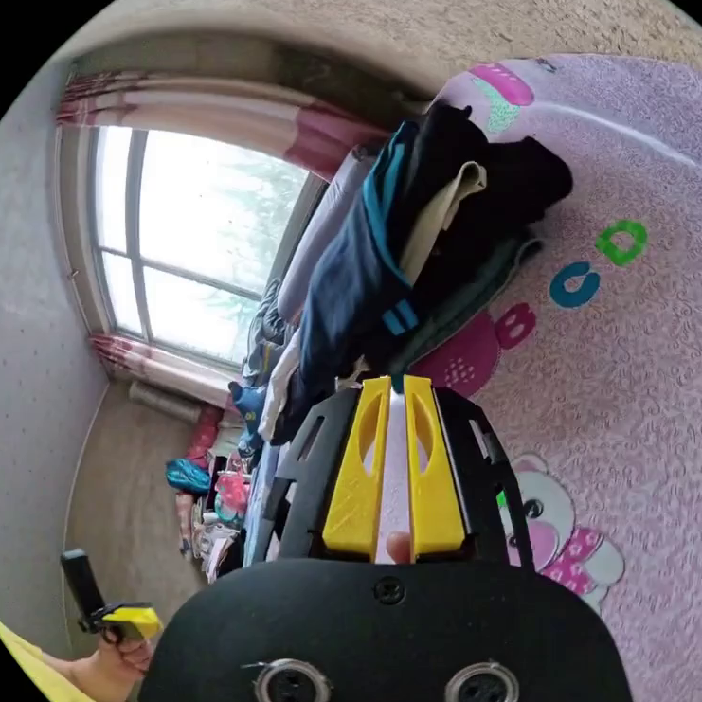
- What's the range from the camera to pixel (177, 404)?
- 3.10 m.
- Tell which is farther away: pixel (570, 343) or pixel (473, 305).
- Pixel (473, 305).
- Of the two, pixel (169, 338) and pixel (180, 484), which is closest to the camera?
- Pixel (180, 484).
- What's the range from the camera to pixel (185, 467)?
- 2.46 m.
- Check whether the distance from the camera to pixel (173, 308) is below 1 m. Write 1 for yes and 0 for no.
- 0
